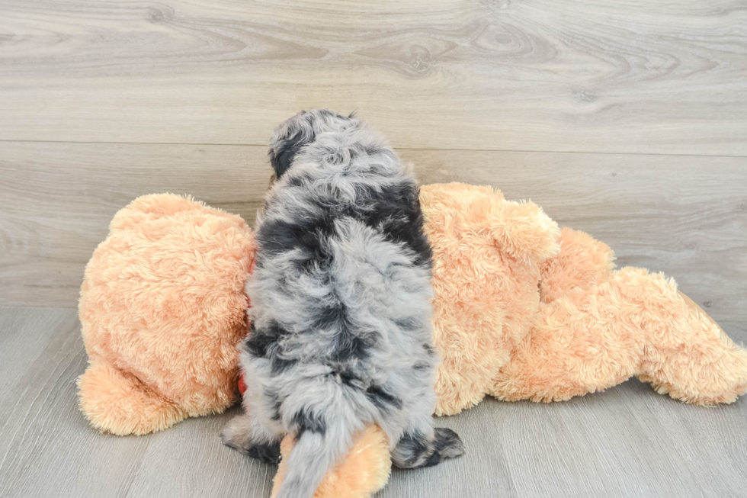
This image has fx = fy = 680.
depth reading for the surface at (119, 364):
25.1 inches
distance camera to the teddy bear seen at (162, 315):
23.9 inches
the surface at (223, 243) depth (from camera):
24.6 inches
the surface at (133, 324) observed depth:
24.1 inches
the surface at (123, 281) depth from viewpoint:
24.4 inches
